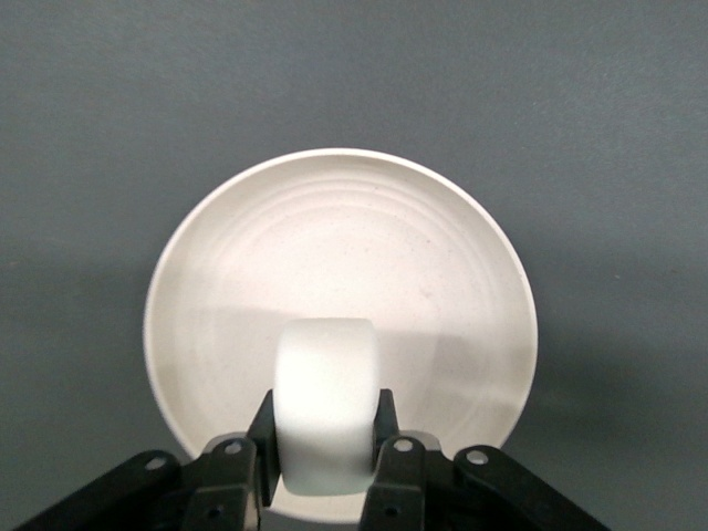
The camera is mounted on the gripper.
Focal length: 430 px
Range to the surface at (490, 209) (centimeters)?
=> 22 centimeters.
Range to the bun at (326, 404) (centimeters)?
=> 14 centimeters.
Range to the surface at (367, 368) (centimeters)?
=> 15 centimeters.
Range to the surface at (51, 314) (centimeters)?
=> 24 centimeters.
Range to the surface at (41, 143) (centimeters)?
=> 23 centimeters.
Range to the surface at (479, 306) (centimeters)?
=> 22 centimeters.
